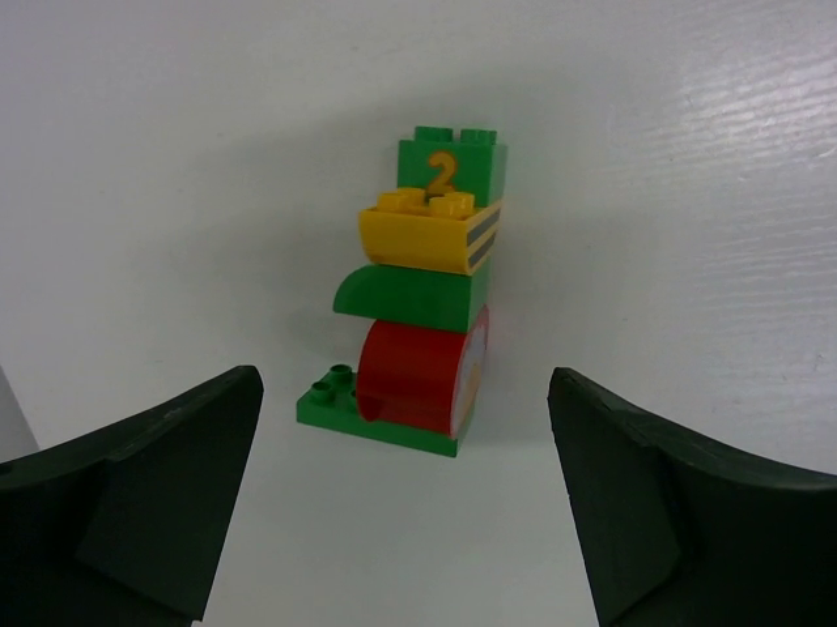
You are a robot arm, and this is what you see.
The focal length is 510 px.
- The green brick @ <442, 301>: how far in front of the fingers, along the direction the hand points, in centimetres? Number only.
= 2.6
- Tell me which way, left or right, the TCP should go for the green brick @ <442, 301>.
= right
